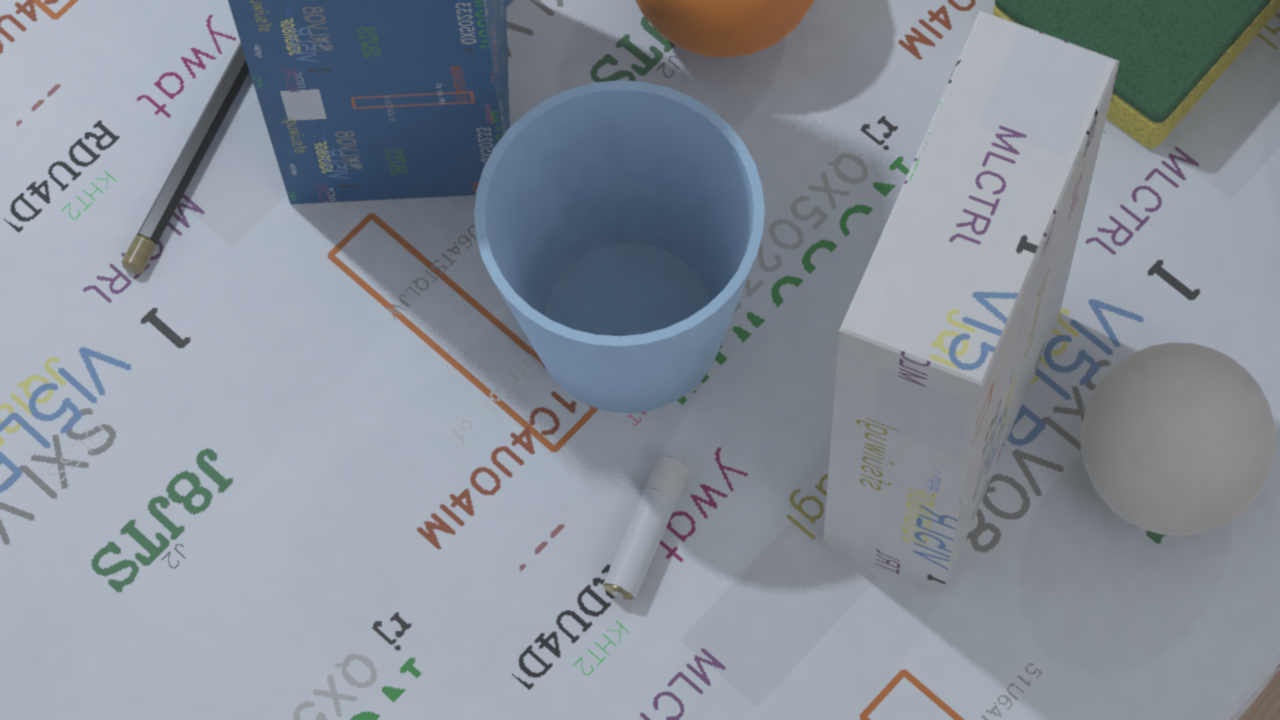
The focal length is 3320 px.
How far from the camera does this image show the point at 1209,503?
95.7 cm

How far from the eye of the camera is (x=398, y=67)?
0.959 meters

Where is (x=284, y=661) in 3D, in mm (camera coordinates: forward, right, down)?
(990, -106, 90)

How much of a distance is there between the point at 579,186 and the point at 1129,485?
187 millimetres

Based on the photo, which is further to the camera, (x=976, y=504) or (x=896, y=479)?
(x=976, y=504)

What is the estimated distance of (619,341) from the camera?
931 millimetres

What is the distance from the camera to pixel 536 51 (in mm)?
1062

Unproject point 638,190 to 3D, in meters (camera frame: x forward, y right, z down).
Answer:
(1.006, 0.000, -0.051)

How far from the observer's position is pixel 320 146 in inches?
39.59

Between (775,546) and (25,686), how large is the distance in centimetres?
22.8

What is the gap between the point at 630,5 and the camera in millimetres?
1067

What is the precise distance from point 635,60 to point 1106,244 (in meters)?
0.160

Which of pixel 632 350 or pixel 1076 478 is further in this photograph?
pixel 1076 478

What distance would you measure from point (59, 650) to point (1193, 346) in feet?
1.142

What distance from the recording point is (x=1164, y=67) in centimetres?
102.6

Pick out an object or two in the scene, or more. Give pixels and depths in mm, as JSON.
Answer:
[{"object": "box", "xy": [961, 297], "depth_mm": 840}, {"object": "cup", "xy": [621, 238], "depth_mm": 1030}]

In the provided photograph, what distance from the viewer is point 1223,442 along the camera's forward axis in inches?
37.44

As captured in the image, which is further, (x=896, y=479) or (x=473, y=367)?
(x=473, y=367)
